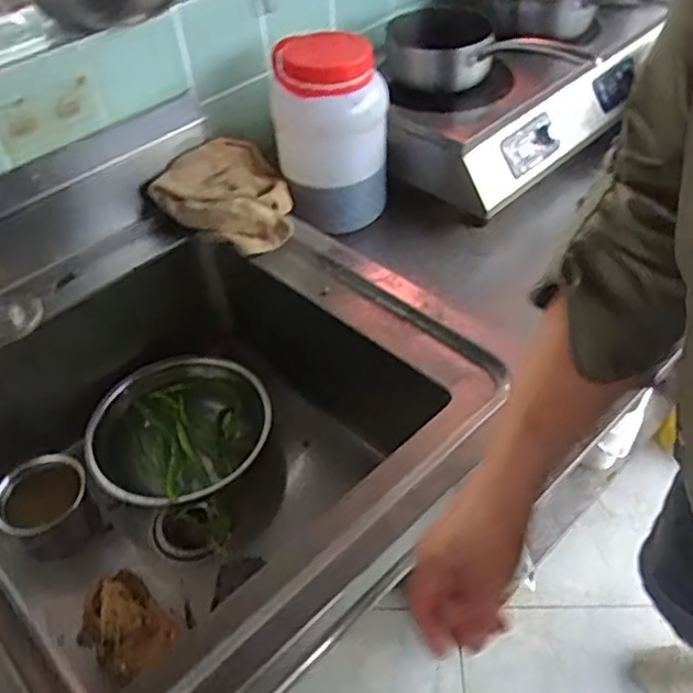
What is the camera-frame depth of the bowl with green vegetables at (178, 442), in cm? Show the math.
Edges: (85, 432), (271, 432)
Physical size parallel to the image plane ≈ 28.3 cm
Apparent size = 271 - 85 = 186 px
Focal length ≈ 690 px
Depth = focal length * physical size / apparent size = 690 * 28.3 / 186 = 105.0 cm
